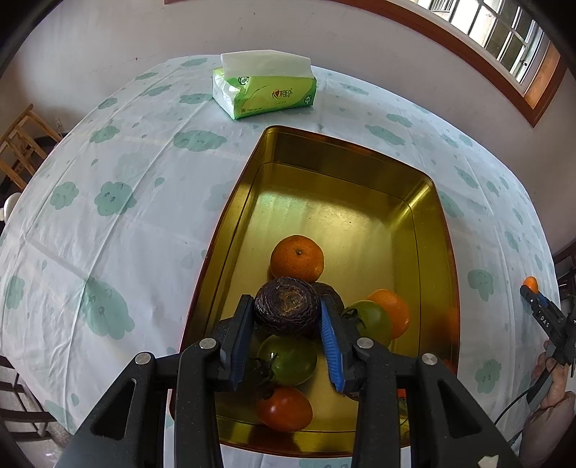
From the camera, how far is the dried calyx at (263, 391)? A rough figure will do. ~12 centimetres
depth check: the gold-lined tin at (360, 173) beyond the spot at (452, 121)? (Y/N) N
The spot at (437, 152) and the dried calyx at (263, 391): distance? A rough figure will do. ~44 centimetres
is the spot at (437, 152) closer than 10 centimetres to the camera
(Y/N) N
